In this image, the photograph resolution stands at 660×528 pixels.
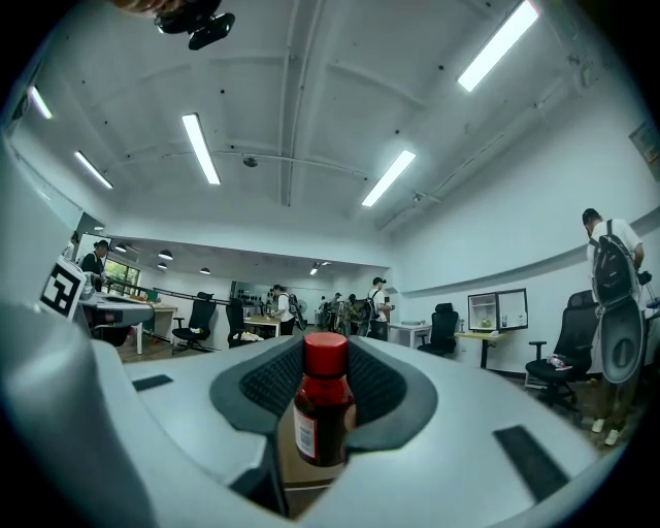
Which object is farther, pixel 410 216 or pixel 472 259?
pixel 410 216

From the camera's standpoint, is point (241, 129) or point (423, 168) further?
point (423, 168)

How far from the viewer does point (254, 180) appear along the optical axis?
9.669ft

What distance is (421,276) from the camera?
3.017m

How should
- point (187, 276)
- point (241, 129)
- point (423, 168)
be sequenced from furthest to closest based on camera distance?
1. point (187, 276)
2. point (423, 168)
3. point (241, 129)

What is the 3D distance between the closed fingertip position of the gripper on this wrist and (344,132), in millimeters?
2665

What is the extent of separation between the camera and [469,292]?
2038mm

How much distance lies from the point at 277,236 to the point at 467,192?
3794 millimetres

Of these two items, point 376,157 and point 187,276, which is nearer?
point 376,157

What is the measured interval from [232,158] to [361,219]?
323.5 cm

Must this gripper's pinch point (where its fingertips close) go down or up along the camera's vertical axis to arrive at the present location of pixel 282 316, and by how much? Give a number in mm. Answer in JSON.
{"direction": "down", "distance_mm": 1220}

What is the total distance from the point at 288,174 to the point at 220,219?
1.860 metres

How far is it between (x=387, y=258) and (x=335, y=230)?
59.46 inches

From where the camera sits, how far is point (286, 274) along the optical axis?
5.550 m

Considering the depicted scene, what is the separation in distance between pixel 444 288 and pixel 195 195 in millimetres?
5903

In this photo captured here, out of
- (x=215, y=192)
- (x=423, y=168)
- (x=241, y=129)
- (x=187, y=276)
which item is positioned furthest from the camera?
(x=187, y=276)

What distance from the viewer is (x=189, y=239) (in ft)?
9.092

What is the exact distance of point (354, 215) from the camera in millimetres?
3562

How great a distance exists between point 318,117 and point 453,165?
233.5 cm

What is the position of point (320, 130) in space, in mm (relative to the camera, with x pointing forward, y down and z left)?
(1900, -1918, 119)

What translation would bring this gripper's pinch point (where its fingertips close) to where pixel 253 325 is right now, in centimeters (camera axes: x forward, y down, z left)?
(299.5, 137.9, 165.0)

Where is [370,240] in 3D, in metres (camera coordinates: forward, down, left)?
(3.879, -0.507, -1.083)

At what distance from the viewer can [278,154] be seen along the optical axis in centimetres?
220.1

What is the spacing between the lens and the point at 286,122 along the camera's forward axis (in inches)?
69.71

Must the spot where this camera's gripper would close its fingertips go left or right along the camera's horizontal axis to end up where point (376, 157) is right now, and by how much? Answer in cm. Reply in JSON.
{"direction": "right", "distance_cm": 81.8}

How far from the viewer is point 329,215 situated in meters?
3.765

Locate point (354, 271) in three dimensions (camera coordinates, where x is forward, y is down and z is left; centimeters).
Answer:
(597.3, 43.3, -100.6)
